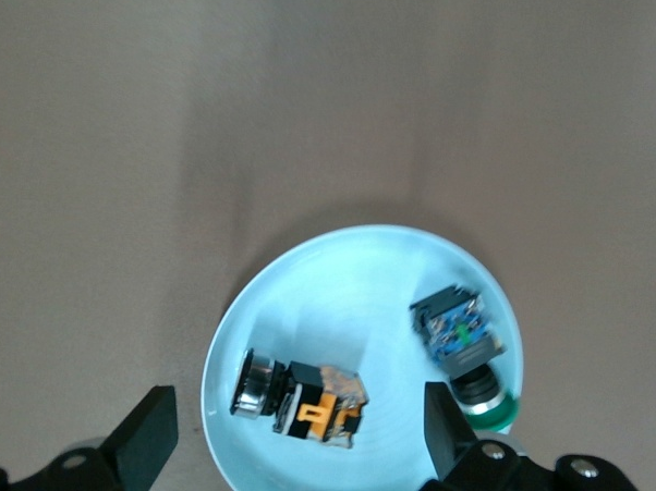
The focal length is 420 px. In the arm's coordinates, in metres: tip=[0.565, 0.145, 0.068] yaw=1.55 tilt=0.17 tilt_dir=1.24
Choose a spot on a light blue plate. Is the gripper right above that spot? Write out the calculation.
Light blue plate: at (329, 303)
Where the gripper would land: (289, 327)
Gap right in the picture ≈ 0.023 m
Gap up in the picture ≈ 0.011 m
Picture right, in the arm's axes = (cos(yaw), sin(yaw)) = (cos(1.55), sin(1.55)) = (0.021, 1.000)
Picture up, in the arm's axes = (-sin(yaw), cos(yaw)) = (-1.000, 0.021)
Move = gap right × picture right + gap up × picture up = 0.023 × (0.021, 1.000) + 0.011 × (-1.000, 0.021) = (-0.011, 0.023) m
Target = tip + move = (0.565, 0.145) + (-0.011, 0.023) = (0.554, 0.168) m
Distance to move = √((-0.011)² + 0.023²) = 0.025 m
Lined up (within 0.02 m)? 0.025 ≥ 0.02, so no
